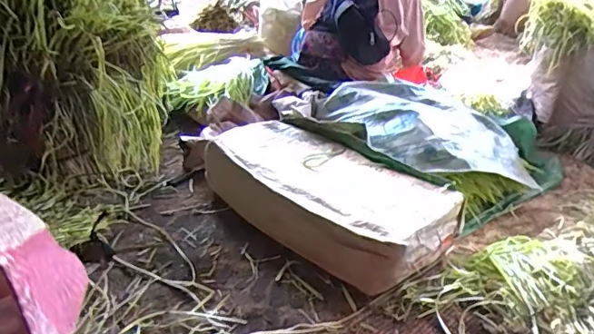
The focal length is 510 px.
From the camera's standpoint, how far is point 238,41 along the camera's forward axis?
237.4cm

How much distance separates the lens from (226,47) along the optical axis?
231.5cm

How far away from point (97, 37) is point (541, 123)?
1683 mm

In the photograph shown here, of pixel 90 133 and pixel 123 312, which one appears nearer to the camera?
pixel 123 312

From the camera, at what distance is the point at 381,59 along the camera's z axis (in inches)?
78.18

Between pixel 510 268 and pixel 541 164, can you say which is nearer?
pixel 510 268

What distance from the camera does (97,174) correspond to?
1.490 metres

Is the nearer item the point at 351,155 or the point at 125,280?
the point at 125,280

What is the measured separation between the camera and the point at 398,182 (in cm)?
136.2

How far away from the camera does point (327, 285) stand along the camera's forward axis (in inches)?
46.28

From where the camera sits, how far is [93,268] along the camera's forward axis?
1197 millimetres

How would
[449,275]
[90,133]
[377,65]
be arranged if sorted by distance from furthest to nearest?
1. [377,65]
2. [90,133]
3. [449,275]

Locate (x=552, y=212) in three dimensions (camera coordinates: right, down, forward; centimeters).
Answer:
(79.4, 14.2, 158.6)

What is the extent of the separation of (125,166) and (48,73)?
407 millimetres

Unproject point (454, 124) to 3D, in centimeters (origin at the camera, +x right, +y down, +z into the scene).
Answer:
(51.9, -13.9, 168.2)

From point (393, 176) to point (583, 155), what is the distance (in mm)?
1072

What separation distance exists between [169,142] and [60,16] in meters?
0.612

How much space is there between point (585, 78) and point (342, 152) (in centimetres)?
103.1

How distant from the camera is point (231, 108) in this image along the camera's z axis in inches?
67.16

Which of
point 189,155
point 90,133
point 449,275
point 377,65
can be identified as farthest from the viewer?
point 377,65

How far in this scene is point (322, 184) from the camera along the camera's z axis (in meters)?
1.321

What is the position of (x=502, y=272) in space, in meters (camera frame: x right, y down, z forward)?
(0.472, 0.243, 1.172)

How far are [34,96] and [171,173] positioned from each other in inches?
17.80
